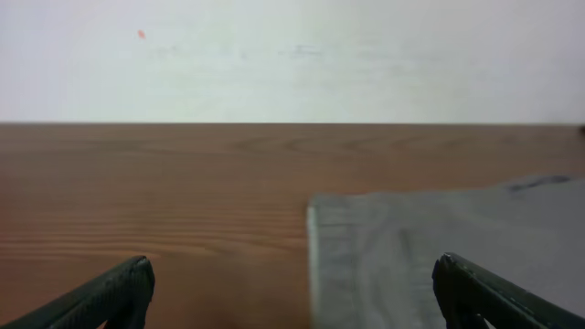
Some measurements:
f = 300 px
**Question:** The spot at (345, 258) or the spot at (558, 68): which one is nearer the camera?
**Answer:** The spot at (345, 258)

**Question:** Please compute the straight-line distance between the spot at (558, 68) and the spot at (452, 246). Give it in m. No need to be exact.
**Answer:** 0.54 m

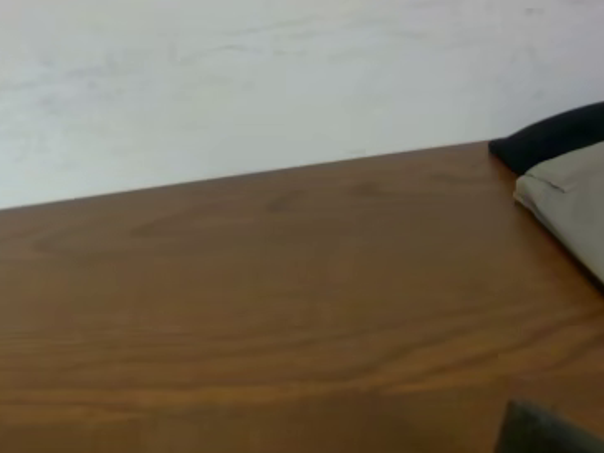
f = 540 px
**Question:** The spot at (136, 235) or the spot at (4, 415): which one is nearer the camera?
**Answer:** The spot at (4, 415)

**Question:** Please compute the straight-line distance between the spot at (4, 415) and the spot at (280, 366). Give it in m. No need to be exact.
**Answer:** 0.18 m

